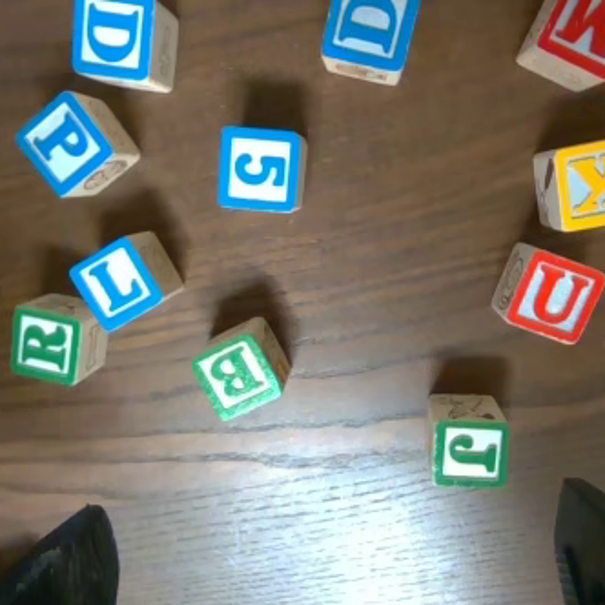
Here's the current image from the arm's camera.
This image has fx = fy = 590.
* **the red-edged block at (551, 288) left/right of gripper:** right
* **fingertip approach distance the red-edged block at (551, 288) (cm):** 14.1
